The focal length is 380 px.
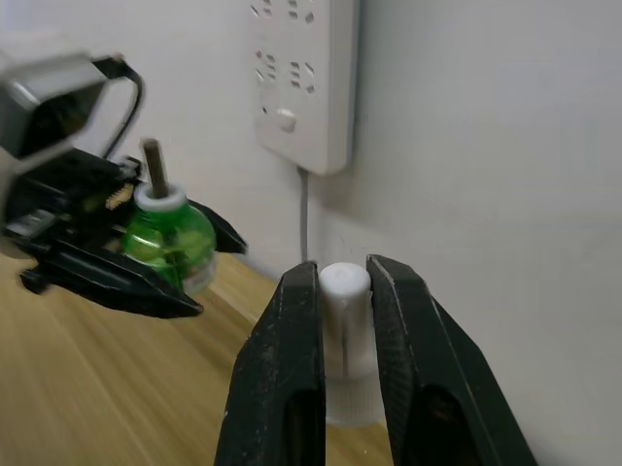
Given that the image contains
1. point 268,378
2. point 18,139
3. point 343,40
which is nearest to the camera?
point 268,378

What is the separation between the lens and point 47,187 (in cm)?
16.8

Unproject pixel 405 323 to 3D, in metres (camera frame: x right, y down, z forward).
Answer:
(0.017, 0.017, 0.070)

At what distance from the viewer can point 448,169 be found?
0.234 meters

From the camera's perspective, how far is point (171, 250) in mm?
171

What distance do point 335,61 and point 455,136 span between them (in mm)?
86

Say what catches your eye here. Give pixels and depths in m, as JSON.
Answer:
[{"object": "white cap", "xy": [346, 319], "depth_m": 0.093}]

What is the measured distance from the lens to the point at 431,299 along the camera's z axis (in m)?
0.076

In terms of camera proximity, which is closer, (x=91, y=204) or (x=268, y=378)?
(x=268, y=378)

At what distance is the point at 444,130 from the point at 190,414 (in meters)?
0.317

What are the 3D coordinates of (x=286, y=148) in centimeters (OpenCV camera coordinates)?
(-1.9, -6.1, 27.9)

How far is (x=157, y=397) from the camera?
0.357 m

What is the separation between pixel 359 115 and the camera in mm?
258

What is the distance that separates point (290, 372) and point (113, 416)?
14.21 inches

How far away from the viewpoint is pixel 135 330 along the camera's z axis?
42.7 cm

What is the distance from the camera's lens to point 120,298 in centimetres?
15.5

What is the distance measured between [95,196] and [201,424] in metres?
0.241
